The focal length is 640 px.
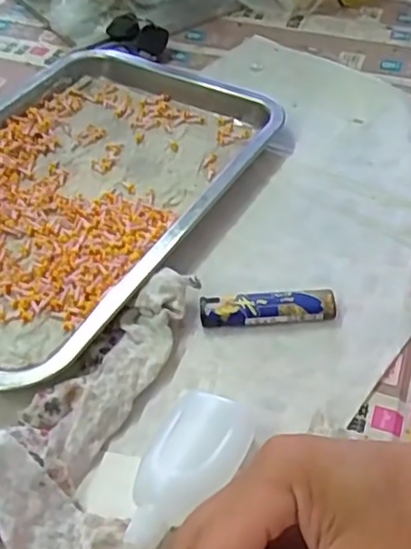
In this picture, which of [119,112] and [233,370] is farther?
[119,112]

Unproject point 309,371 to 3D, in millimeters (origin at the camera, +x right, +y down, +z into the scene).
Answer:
(58, 55, 356)

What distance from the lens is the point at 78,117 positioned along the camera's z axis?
21.13 inches

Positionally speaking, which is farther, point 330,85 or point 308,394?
point 330,85

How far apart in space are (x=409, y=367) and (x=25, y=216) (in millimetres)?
274

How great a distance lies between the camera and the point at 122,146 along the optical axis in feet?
1.668

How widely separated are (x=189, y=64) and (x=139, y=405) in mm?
358

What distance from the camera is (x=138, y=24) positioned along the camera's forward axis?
60.6 cm

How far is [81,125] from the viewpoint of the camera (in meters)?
0.530

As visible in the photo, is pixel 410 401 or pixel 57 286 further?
pixel 57 286

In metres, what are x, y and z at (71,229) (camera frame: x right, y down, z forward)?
(-0.089, -0.030, 0.440)

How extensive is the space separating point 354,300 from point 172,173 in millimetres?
175

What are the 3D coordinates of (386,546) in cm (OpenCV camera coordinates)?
(6.0, 9.1, 20.8)

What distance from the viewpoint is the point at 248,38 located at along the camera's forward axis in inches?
24.46

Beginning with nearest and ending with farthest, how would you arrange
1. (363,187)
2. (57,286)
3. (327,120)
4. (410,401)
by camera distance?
(410,401)
(57,286)
(363,187)
(327,120)

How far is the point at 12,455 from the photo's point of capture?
299 millimetres

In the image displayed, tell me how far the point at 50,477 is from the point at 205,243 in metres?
0.186

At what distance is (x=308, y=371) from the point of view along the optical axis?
14.03 inches

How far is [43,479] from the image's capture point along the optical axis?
305 millimetres

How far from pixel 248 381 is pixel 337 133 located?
24.5 centimetres

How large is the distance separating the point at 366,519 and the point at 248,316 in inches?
7.01

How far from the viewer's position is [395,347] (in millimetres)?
365

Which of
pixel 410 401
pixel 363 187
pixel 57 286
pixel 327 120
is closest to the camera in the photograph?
pixel 410 401
